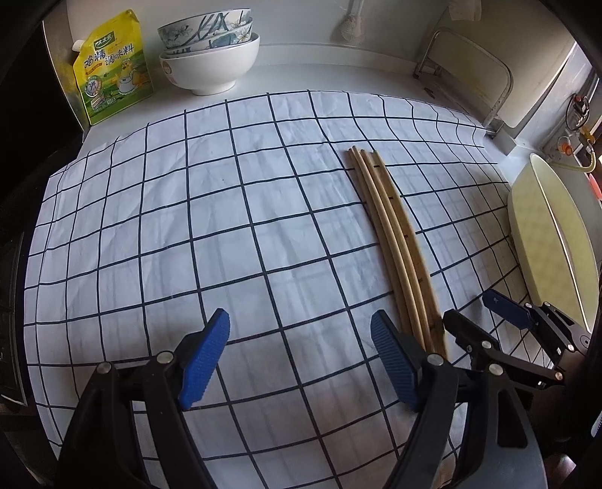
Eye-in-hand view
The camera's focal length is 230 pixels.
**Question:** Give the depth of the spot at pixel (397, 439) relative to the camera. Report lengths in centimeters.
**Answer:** 11.3 cm

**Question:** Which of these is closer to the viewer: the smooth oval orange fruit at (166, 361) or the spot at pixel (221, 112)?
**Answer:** not in frame

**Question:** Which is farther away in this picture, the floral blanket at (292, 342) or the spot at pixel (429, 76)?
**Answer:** no floral blanket in view

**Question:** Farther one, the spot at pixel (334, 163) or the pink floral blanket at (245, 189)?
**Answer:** not in frame

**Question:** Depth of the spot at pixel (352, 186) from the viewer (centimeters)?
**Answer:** 19.4 cm

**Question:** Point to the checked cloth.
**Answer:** (188, 226)

